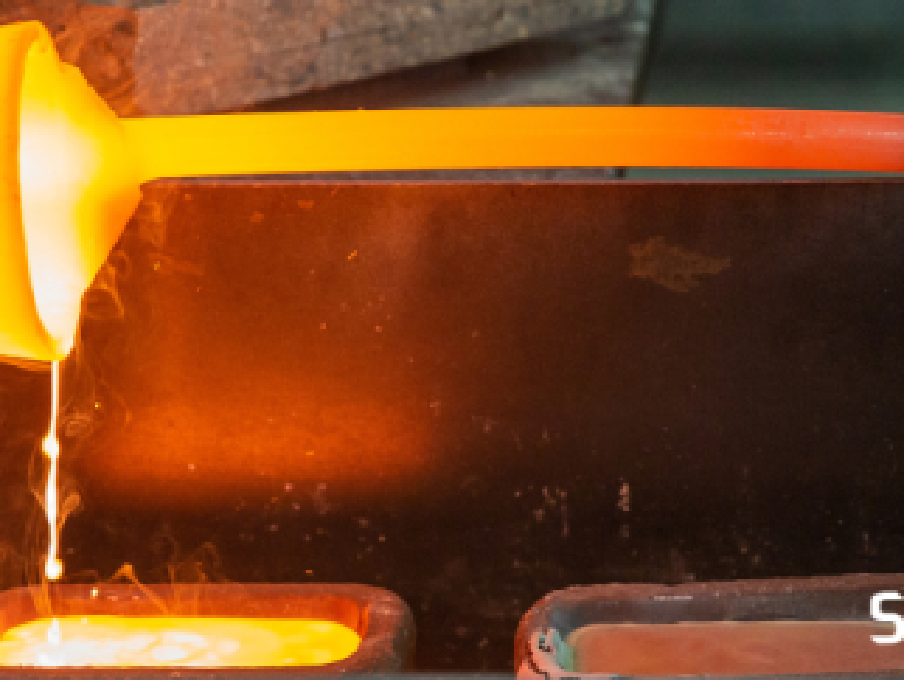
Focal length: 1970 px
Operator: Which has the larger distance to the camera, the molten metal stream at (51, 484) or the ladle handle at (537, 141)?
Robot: The molten metal stream
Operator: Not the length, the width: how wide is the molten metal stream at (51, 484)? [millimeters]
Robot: 4 millimeters
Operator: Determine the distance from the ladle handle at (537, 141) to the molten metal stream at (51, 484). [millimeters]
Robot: 205 millimeters
